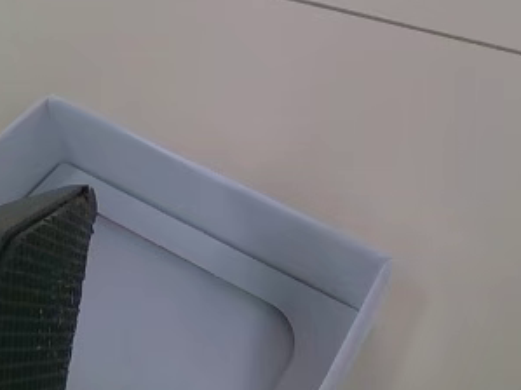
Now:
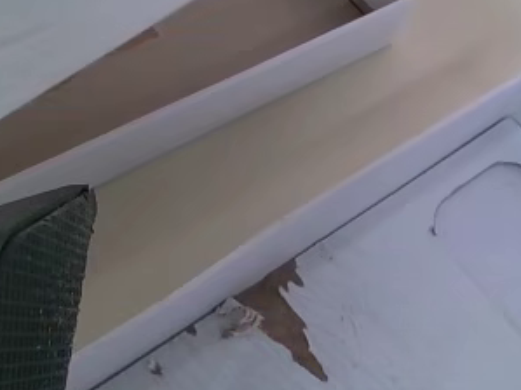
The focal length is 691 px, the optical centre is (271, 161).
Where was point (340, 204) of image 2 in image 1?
out of view
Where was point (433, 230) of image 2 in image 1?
hidden
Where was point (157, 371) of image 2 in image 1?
out of view
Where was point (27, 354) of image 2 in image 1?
on the gripper
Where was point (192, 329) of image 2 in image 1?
out of view
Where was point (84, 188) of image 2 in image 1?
on the gripper
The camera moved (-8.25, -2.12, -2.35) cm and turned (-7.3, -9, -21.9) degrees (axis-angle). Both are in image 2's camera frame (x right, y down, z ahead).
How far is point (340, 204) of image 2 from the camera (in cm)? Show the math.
Same point in image 1: out of view, so can't triangulate
Estimated depth ~ 19.0 cm
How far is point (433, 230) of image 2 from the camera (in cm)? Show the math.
Same point in image 1: hidden, so can't triangulate
Estimated depth ~ 19.9 cm
